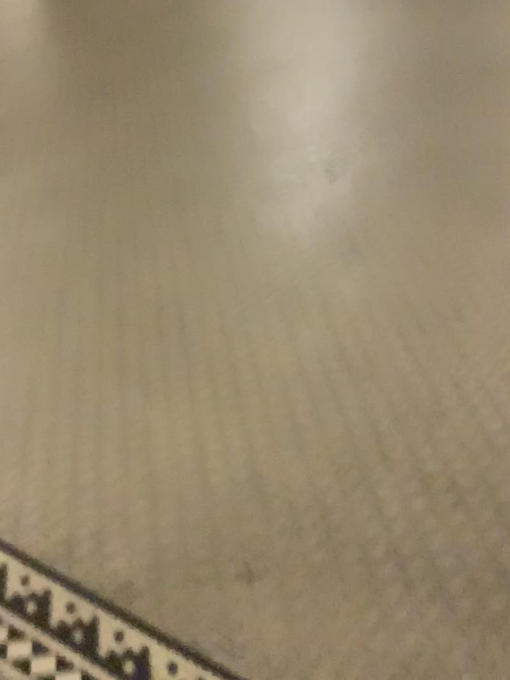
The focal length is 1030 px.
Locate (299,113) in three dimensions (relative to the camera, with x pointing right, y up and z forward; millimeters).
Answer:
(192, 964, 4365)

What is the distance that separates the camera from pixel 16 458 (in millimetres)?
2316

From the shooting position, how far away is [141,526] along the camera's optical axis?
6.84 feet

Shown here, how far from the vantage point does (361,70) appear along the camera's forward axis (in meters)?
4.86

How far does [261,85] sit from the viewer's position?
4.78m

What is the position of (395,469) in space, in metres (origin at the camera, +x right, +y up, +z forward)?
(0.29, -0.27, 2.19)

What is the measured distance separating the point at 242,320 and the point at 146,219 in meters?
0.83

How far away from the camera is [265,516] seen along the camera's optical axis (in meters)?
2.09

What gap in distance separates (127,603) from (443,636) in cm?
56

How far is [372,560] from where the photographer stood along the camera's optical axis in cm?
196

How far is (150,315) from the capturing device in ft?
9.47

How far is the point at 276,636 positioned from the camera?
5.91 ft

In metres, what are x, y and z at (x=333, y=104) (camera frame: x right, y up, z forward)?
(0.34, 1.02, 4.44)

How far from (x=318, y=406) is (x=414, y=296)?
0.59 m

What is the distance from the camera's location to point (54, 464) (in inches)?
90.3
